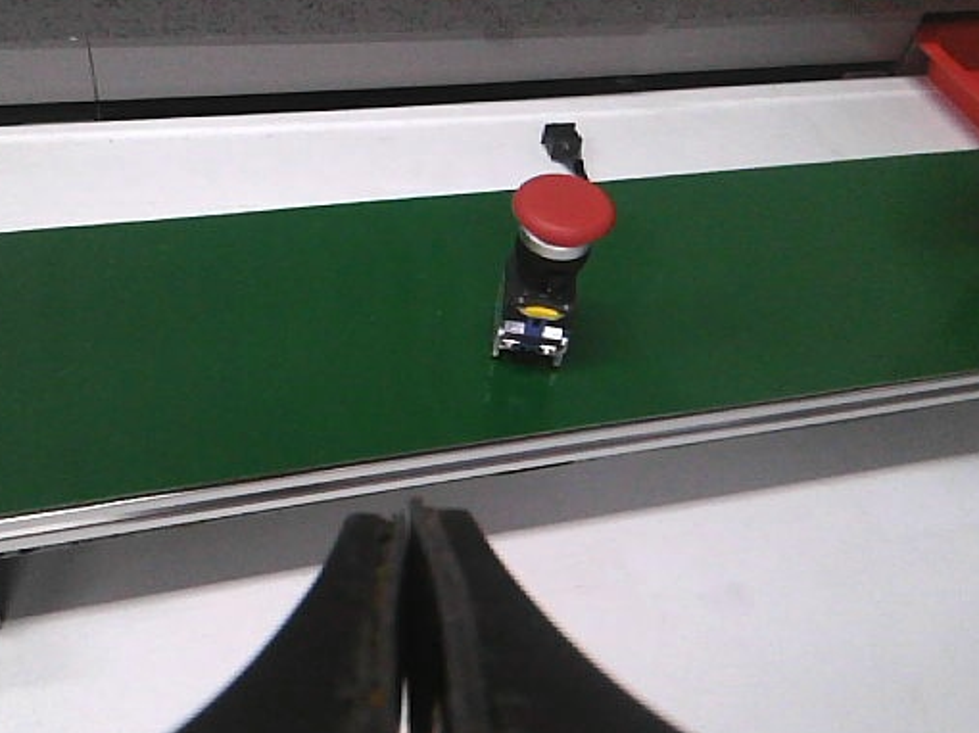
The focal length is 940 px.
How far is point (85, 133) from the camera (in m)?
0.575
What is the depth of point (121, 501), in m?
0.332
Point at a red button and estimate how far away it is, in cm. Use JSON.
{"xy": [565, 210], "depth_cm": 34.2}
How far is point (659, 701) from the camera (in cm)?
37.4
